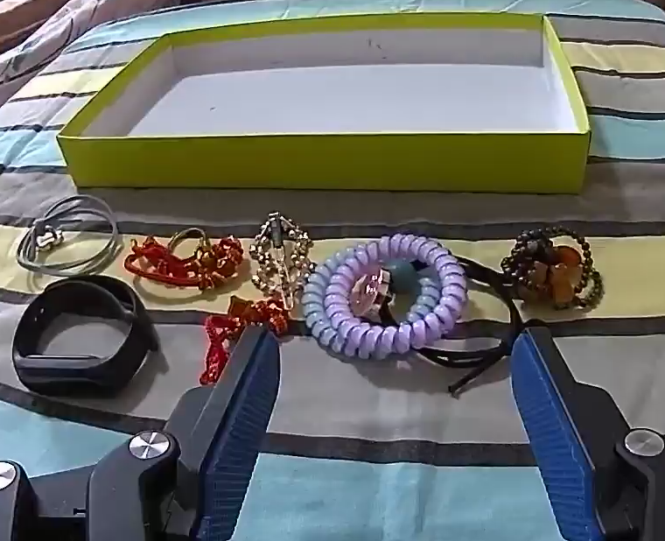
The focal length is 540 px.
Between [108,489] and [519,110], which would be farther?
[519,110]

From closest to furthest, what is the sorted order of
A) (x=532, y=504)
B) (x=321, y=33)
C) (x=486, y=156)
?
(x=532, y=504) < (x=486, y=156) < (x=321, y=33)

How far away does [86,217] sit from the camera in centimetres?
27.2

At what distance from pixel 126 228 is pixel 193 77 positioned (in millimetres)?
165

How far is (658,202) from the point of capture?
217 millimetres

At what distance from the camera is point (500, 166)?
226 mm

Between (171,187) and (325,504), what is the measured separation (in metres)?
0.187

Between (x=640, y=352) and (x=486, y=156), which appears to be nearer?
(x=640, y=352)

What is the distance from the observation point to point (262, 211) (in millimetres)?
255

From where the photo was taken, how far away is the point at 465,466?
0.511 feet

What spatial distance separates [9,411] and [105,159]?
0.143 m

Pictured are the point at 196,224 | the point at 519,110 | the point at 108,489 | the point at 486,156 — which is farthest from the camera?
the point at 519,110

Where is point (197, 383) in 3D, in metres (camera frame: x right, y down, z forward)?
(-0.050, 0.043, 0.193)

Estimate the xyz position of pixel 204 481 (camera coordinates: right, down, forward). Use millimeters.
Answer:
(-20, 32, 76)

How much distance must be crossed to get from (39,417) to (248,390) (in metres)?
0.139

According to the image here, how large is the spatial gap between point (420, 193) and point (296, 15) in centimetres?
27.6

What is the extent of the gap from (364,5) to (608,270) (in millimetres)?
334

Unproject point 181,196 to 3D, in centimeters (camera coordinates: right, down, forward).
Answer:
(-7.9, -3.7, 27.1)

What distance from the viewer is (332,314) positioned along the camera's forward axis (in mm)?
191

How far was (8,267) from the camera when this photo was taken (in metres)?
0.252

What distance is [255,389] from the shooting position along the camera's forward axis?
105 millimetres

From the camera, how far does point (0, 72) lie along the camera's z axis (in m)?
0.600

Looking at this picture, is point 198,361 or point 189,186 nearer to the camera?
point 198,361
